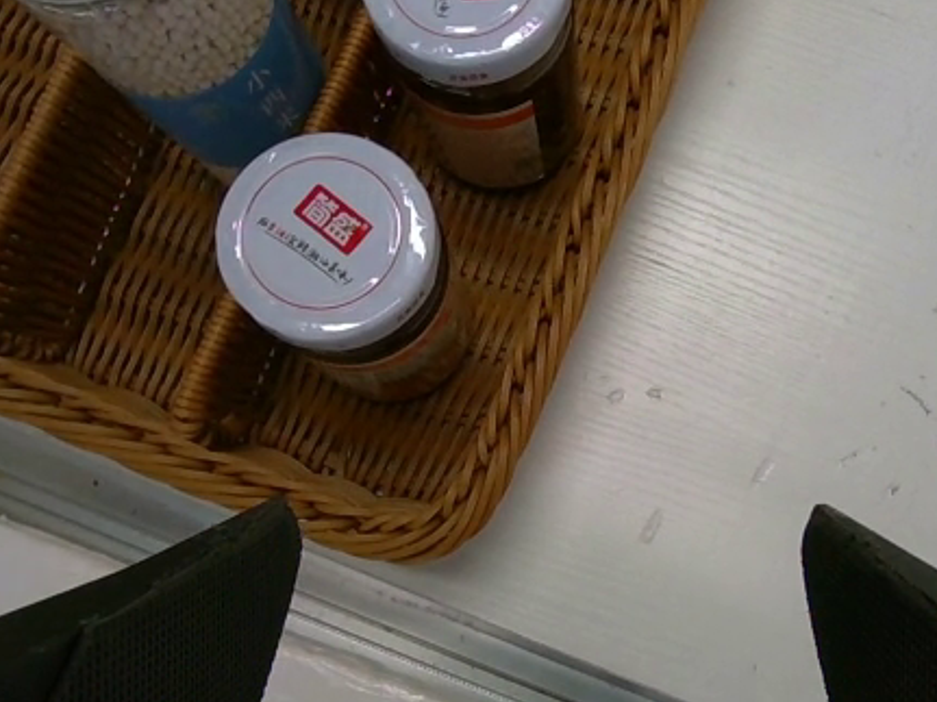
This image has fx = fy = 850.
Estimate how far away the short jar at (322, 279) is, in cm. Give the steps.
Actual size ≈ 5.7 cm
Edges: (244, 309), (439, 236)
Size in pixels = √((439 − 244)² + (309 − 236)²) = 208 px
Depth = focal length × actual size / size in pixels = 850 × 5.7 / 208 = 23.3 cm
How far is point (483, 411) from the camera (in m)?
0.327
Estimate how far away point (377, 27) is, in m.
0.243
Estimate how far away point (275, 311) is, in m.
0.232
